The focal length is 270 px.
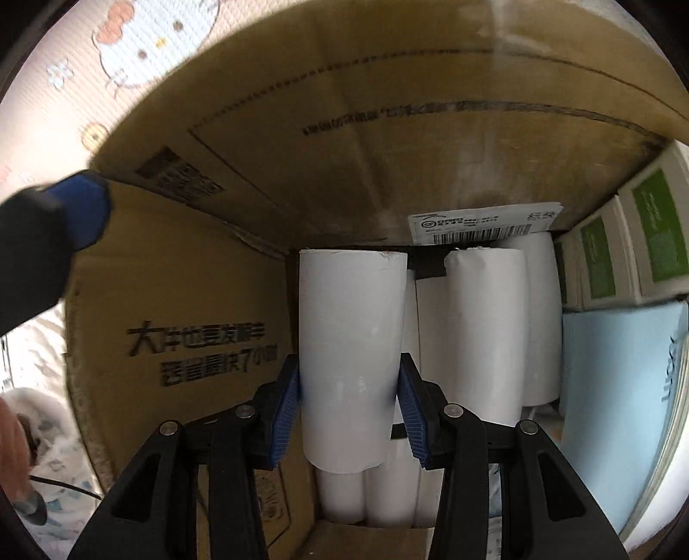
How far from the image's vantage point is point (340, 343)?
0.090m

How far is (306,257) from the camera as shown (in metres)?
0.093

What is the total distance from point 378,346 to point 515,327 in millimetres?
81

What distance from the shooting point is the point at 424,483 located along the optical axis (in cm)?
15.2

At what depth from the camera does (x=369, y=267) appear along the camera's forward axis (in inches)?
3.48

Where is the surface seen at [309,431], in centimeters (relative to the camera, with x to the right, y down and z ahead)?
(-1.4, 6.0, 10.1)

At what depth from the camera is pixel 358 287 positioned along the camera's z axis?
0.290ft

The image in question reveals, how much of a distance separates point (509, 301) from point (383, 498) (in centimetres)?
16.9

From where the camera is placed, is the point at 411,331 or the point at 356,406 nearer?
the point at 356,406

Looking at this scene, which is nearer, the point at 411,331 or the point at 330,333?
the point at 330,333

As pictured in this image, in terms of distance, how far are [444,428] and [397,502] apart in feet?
0.501

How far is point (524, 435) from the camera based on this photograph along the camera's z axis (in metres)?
0.054

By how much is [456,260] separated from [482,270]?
0.58 inches

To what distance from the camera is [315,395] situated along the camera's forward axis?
95mm

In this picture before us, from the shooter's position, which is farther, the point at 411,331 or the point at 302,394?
the point at 411,331

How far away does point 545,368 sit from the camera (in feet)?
0.381

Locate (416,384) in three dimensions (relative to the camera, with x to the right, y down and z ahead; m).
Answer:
(0.026, 0.033, 0.087)

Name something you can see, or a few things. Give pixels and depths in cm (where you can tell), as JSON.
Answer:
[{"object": "light blue packet", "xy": [612, 401]}, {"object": "white paper roll", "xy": [351, 340], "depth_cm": 8.9}, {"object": "cardboard box", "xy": [181, 302]}]
